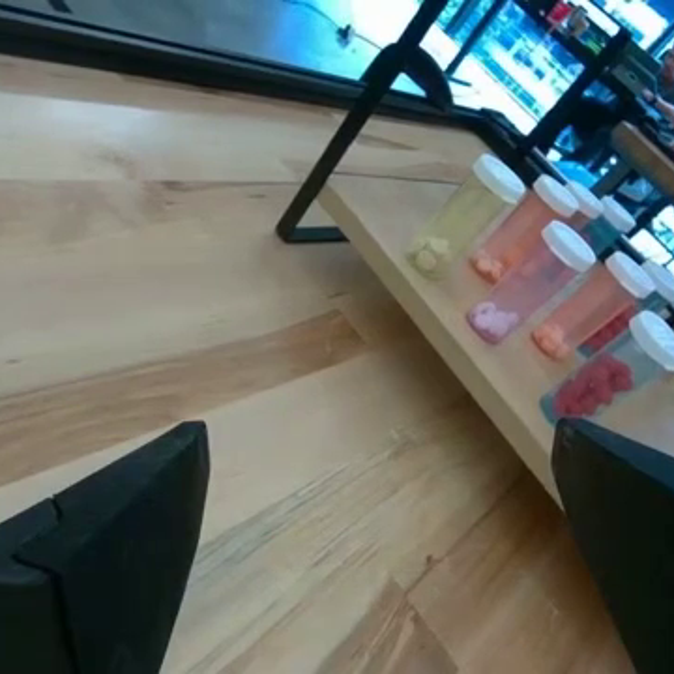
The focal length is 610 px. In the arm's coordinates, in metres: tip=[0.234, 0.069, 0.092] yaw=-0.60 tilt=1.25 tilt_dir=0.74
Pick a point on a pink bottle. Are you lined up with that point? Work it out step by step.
Pink bottle: at (558, 259)
Going straight down, the gripper lands at: (152, 644)
Gap right in the image ≈ 0.115 m
Gap up in the image ≈ 0.155 m
Image right, in the arm's axes = (cos(yaw), sin(yaw)) = (cos(-0.60), sin(-0.60)) = (0.825, -0.565)
Image up, in the arm's axes = (-sin(yaw), cos(yaw)) = (0.565, 0.825)
Move = gap right × image right + gap up × image up = 0.115 × (0.825, -0.565) + 0.155 × (0.565, 0.825) = (0.182, 0.063) m
Goal = tip + move = (0.234, 0.069) + (0.182, 0.063) = (0.416, 0.132) m
Length of the move = √(0.182² + 0.063²) = 0.193 m
Lined up (within 0.02 m)? 0.193 ≥ 0.02, so no
